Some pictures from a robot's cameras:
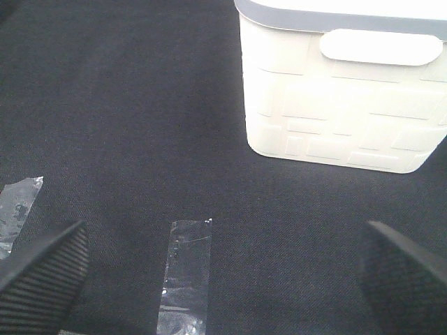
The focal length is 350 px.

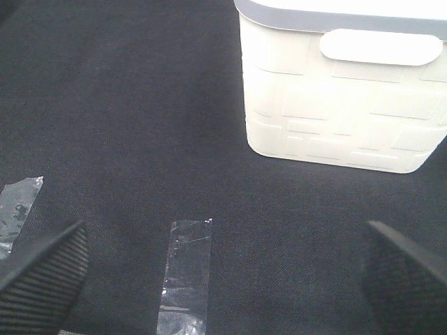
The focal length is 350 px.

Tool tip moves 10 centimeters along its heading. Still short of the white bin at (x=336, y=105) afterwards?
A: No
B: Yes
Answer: B
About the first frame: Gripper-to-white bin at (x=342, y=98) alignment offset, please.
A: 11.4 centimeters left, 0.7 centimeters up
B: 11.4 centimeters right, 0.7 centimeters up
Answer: B
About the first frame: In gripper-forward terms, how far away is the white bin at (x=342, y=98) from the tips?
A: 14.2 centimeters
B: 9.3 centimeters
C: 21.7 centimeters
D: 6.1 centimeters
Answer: C
